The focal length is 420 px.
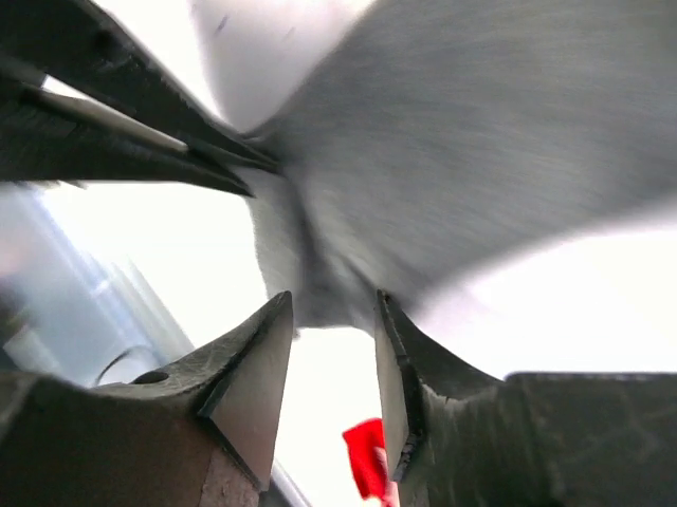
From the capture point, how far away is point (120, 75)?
0.320 feet

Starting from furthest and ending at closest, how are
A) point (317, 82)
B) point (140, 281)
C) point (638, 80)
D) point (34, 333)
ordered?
point (34, 333) > point (140, 281) > point (317, 82) > point (638, 80)

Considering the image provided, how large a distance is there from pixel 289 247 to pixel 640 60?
0.14m

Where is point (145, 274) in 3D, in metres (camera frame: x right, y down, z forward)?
(-0.142, 0.016, 0.292)

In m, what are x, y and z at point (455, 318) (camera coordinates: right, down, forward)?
(0.041, 0.025, 0.156)

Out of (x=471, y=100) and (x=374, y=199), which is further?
(x=374, y=199)

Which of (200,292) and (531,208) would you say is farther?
(200,292)

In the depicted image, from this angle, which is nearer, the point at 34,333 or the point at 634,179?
the point at 634,179

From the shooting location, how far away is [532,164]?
4.59 inches

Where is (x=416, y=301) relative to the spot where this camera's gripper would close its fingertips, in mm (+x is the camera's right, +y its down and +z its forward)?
(32, 1, 15)

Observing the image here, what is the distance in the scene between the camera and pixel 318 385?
23.0 cm

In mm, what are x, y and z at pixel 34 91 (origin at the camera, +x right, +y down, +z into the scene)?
(-65, -33, 86)

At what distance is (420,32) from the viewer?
118mm

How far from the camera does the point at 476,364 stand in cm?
16.1

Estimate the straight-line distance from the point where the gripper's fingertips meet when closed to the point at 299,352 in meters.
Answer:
0.09

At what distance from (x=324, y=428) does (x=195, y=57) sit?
0.21 meters

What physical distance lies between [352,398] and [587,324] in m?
0.13

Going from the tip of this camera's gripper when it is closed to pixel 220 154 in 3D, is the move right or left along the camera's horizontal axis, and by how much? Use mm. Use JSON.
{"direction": "left", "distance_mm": 36}

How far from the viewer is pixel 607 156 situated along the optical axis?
0.10 meters

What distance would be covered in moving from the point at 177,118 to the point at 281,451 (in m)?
0.26

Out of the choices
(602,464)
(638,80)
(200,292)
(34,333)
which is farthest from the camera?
(34,333)

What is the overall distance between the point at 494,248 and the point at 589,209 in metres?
0.03

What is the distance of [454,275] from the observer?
0.486 feet

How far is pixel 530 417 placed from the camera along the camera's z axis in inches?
1.26

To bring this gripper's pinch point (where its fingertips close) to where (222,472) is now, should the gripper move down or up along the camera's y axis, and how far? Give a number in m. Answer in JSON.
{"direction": "down", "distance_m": 0.020}

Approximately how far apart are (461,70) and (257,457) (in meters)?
0.11

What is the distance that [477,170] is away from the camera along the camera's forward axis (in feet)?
0.41
